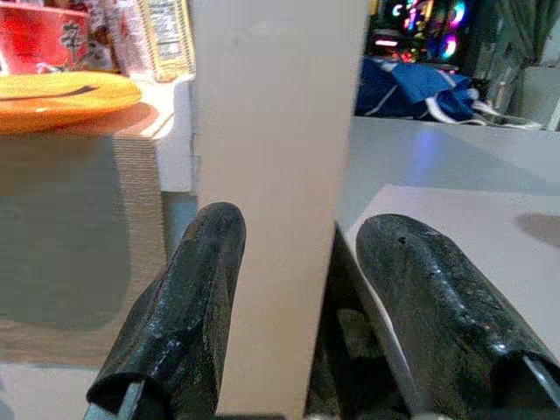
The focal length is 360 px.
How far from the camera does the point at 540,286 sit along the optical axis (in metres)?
0.25

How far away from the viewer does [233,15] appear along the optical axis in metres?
0.19

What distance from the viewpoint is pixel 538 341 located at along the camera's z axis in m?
0.06

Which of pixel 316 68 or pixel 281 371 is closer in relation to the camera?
pixel 316 68

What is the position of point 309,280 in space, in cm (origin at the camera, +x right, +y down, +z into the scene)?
(2.3, 5.8, 27.2)

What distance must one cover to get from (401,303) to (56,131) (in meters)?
0.23

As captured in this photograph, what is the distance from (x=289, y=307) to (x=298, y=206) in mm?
91

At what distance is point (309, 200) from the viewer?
24.2 centimetres

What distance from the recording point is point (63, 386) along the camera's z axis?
33.5 centimetres

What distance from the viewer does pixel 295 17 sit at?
19.3 centimetres

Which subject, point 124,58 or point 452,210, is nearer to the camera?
point 452,210

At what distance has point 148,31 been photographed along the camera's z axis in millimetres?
503

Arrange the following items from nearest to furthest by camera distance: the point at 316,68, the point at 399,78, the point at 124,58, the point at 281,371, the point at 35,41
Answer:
the point at 316,68
the point at 281,371
the point at 35,41
the point at 124,58
the point at 399,78

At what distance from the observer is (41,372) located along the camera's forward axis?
0.33m

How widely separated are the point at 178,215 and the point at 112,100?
0.09 metres

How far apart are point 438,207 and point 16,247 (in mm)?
374

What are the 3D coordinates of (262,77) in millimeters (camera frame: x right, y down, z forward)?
(-10, -74, 206)

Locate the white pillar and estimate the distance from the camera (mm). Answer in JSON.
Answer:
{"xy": [270, 176], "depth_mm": 234}
